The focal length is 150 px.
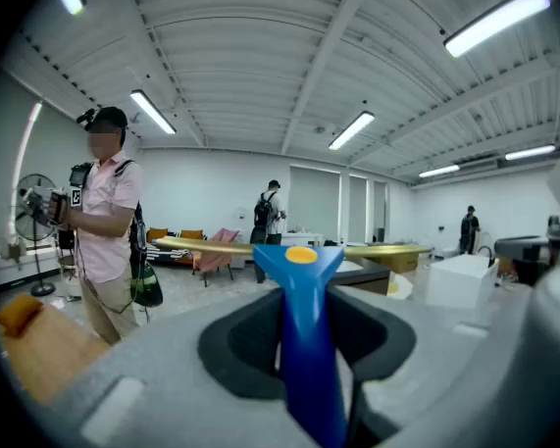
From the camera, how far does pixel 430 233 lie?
11.518 ft

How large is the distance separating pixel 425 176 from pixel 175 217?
7.52 meters

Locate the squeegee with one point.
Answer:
[307, 339]

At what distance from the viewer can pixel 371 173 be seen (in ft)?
12.83

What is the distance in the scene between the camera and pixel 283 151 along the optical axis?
311.0cm

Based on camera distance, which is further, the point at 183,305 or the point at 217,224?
the point at 217,224

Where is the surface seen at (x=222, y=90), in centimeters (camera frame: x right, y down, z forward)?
(-86.1, -181.6, 156.5)

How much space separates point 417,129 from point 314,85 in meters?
1.79

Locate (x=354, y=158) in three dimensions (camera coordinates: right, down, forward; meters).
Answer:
(1.872, -1.680, 3.260)

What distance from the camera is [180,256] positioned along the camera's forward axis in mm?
2524

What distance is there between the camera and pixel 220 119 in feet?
7.37

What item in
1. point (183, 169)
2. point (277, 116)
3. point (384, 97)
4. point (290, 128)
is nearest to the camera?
point (384, 97)

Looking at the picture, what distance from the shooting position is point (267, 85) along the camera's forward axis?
148.7 cm

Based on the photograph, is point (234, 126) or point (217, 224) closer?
point (234, 126)

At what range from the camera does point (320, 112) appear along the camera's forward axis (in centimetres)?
191.6

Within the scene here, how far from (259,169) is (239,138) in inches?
32.49

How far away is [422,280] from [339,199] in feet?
9.18

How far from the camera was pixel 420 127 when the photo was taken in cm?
141.1
